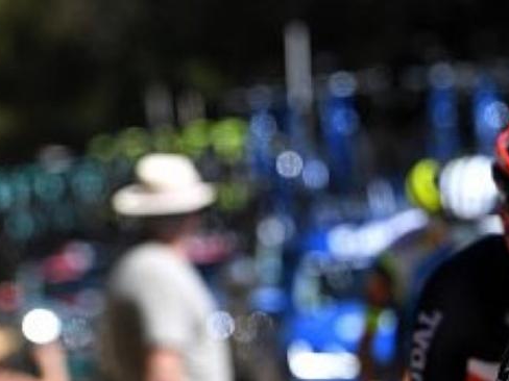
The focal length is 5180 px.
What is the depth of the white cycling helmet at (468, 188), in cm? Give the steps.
Opposite edges: (468, 155), (468, 221)
Actual span ≈ 25.9 cm
Span in pixels = 221 − 155 = 66 px
Depth = focal length × actual span / span in pixels = 5180 × 25.9 / 66 = 2032.8 cm
